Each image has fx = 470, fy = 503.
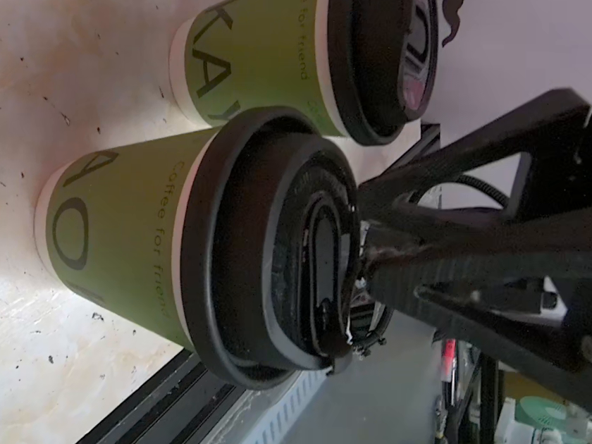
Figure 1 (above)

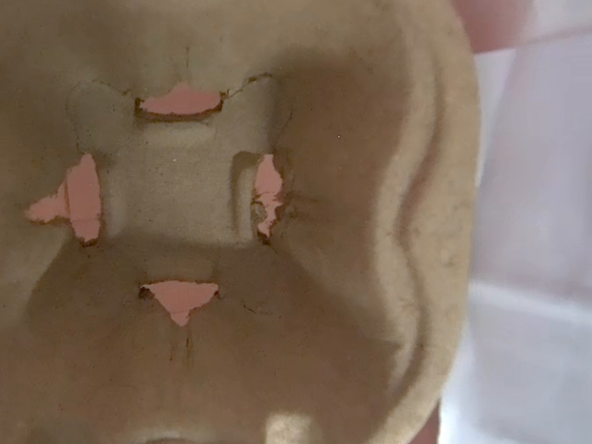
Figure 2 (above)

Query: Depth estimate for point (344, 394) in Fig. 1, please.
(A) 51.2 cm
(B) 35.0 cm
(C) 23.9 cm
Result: (A)
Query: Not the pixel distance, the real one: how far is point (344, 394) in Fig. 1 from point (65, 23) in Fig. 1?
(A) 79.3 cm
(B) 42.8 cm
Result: (B)
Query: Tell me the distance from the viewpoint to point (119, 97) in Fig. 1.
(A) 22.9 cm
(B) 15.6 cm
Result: (A)
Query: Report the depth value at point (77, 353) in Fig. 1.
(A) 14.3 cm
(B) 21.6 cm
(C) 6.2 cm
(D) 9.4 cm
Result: (B)
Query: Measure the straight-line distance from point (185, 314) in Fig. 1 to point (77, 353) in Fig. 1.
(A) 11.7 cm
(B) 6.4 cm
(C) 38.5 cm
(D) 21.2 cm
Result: (A)
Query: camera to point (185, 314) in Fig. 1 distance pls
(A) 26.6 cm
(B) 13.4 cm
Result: (B)
